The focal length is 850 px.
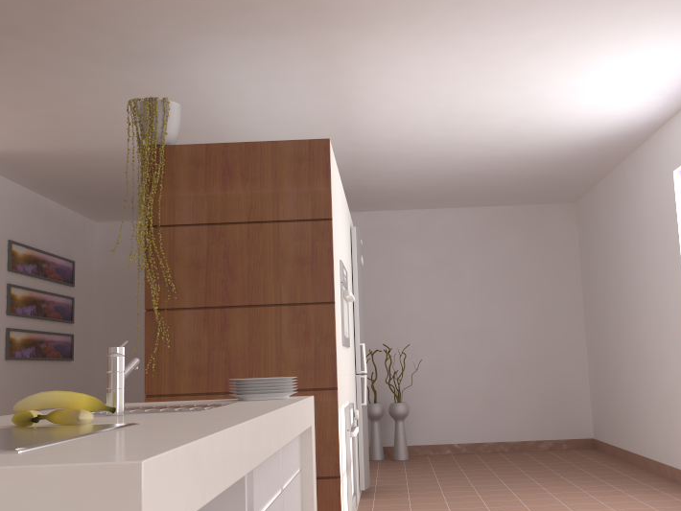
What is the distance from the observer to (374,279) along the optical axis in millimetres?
8762

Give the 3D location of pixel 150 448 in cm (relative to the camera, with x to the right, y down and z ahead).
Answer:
(-25, 26, 115)

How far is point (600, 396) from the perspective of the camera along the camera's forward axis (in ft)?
26.4

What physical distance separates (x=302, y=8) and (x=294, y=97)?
1.27 meters

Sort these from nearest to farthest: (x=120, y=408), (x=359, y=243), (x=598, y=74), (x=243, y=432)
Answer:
(x=243, y=432) → (x=120, y=408) → (x=598, y=74) → (x=359, y=243)

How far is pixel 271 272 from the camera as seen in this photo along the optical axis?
4060 millimetres

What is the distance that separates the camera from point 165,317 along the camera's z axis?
4.06 metres

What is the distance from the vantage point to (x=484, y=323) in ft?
28.3

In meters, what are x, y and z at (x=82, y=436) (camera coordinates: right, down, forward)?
(-0.41, 0.29, 1.40)

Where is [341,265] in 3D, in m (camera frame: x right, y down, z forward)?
(0.01, 0.05, 4.57)

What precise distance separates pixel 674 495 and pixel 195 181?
3.65m

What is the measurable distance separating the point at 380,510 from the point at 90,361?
435cm

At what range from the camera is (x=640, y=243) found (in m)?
6.56

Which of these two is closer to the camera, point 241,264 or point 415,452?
point 241,264

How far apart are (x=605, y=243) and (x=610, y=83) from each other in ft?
9.57

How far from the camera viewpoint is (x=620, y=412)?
738 centimetres

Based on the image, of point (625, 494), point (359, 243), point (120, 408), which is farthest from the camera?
point (359, 243)

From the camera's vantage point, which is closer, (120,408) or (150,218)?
(120,408)

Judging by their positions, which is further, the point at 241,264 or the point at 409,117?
the point at 409,117

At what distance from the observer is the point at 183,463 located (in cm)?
117

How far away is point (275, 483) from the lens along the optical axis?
232 centimetres

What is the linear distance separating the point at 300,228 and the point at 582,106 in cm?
234

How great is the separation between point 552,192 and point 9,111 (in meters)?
5.00
